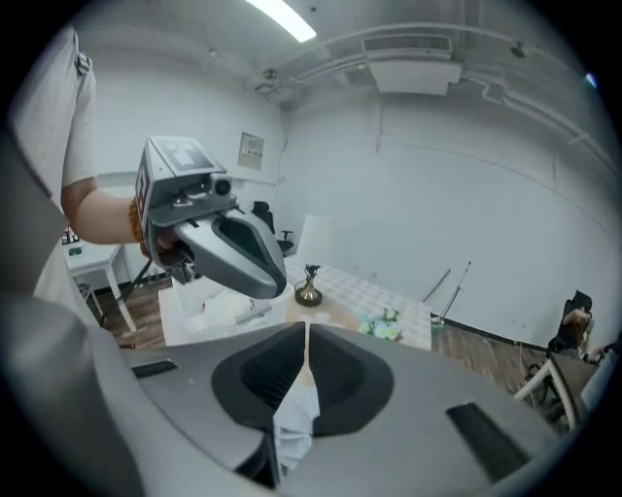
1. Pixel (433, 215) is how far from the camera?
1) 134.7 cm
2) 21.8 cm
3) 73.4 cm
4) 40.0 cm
1
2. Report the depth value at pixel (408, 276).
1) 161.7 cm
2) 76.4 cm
1
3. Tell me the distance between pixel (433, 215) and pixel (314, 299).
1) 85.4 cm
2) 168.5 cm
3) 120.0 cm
2
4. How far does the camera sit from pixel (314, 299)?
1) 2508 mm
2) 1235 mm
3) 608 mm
3
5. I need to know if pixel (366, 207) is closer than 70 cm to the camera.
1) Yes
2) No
2
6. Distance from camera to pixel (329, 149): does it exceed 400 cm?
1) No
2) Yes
1
